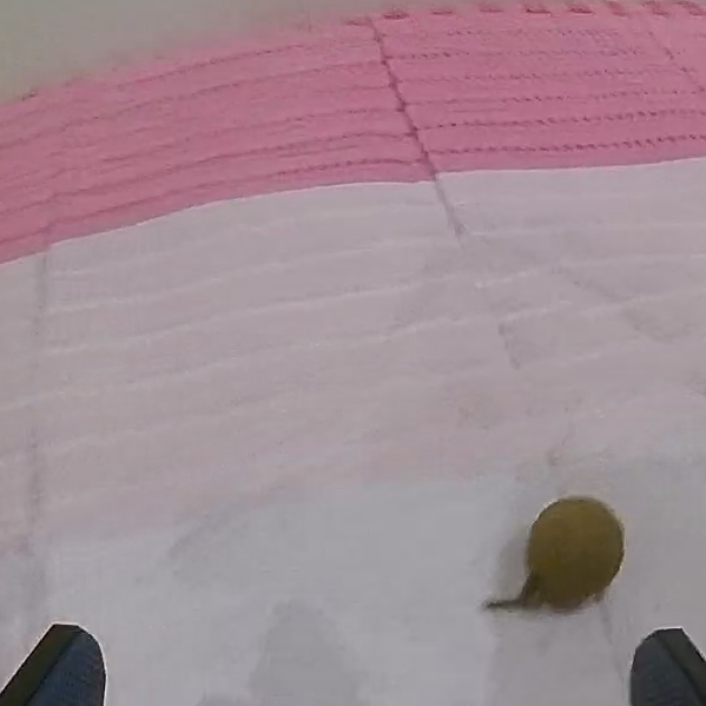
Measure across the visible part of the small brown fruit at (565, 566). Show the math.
Actual size ≈ 2.3 cm
Edges: (525, 544), (606, 589)
Size in the image = sqrt((606 - 525)^2 + (589 - 544)^2) = 93 px
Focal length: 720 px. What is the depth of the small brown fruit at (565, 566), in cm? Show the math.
Depth = focal length * actual size / size in the image = 720 * 2.3 / 93 = 17.8 cm
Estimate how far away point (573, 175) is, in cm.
26.4
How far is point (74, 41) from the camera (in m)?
0.32
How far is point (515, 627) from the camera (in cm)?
17.2
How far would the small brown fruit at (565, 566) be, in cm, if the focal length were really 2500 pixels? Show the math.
Depth = focal length * actual size / size in the image = 2500 * 2.3 / 93 = 61.8 cm
